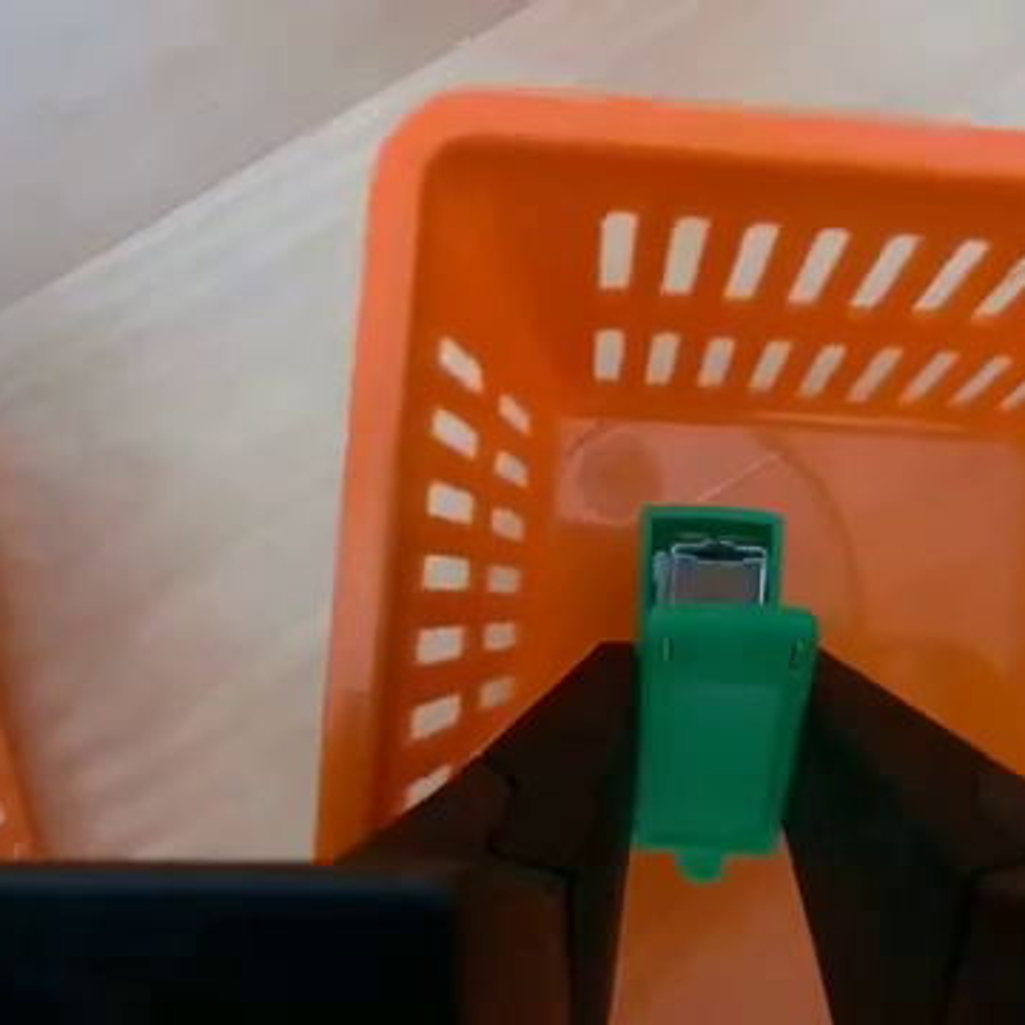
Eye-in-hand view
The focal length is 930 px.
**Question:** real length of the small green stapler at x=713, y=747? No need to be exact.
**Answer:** Tip to tip, the small green stapler at x=713, y=747 measures about 41 mm.

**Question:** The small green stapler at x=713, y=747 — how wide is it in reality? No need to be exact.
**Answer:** Side to side, the width of the small green stapler at x=713, y=747 is about 17 mm.

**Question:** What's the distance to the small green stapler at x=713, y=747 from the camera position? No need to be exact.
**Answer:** The distance between the lens and the small green stapler at x=713, y=747 is 94 mm.

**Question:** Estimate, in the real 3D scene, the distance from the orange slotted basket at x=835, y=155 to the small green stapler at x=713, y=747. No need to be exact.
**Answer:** A string stretched from the orange slotted basket at x=835, y=155 to the small green stapler at x=713, y=747 would measure 57 mm.

